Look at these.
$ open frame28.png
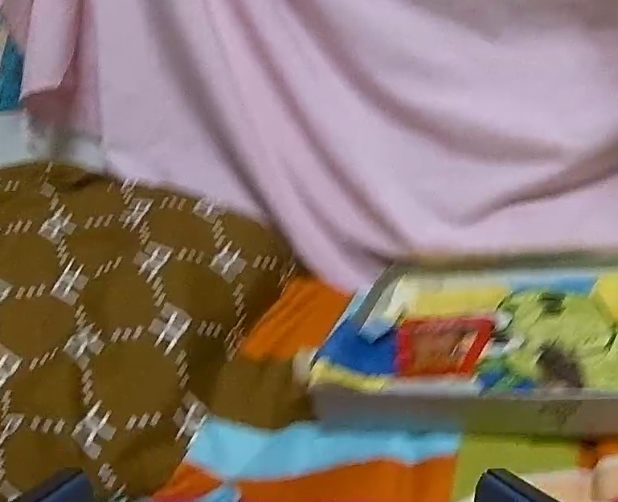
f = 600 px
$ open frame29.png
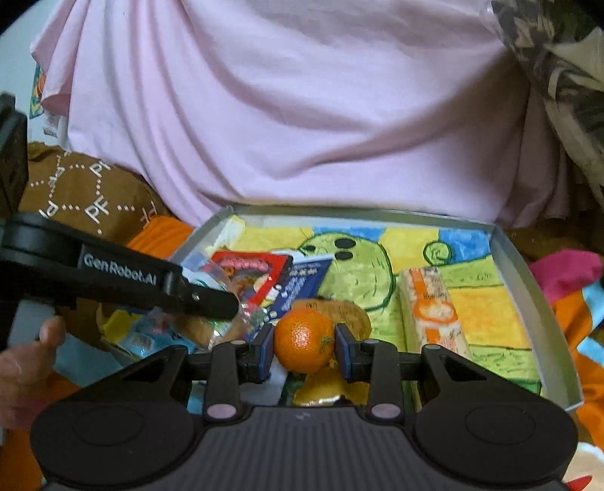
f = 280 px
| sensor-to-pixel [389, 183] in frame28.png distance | 59.2 cm |
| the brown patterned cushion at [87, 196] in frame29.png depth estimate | 25.6 cm |
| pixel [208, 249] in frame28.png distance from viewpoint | 52.3 cm |
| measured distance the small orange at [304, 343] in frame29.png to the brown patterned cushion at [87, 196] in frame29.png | 31.6 cm |
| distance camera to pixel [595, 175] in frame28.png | 55.4 cm |
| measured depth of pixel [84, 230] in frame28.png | 52.0 cm |
